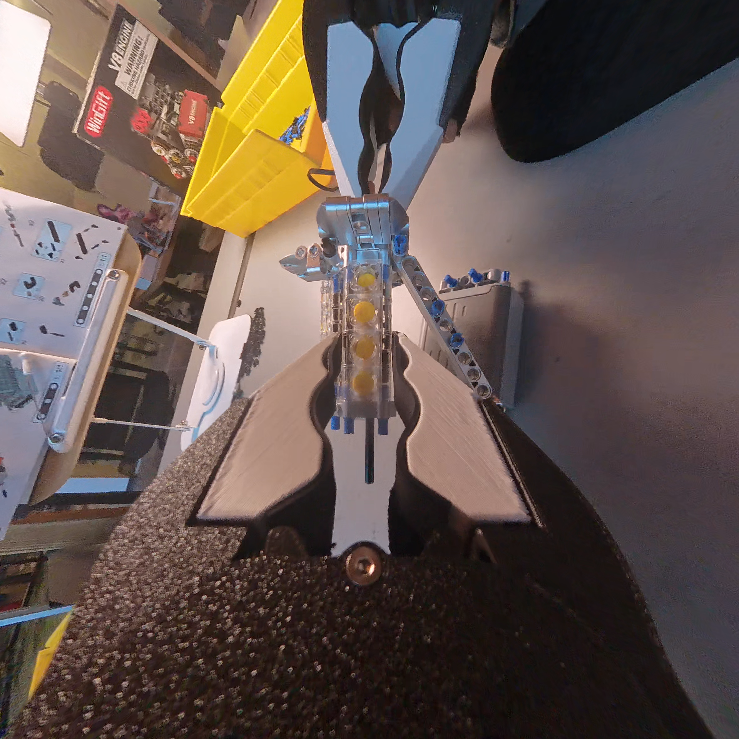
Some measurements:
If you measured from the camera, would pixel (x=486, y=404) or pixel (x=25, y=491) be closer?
pixel (x=486, y=404)

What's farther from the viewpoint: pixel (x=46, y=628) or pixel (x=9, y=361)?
pixel (x=46, y=628)

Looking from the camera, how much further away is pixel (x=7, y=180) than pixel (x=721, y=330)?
approx. 0.916 m

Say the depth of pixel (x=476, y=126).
approx. 0.254 m

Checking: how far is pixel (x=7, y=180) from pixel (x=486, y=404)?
approx. 1.707 m

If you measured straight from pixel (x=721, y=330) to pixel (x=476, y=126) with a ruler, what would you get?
approx. 0.228 m

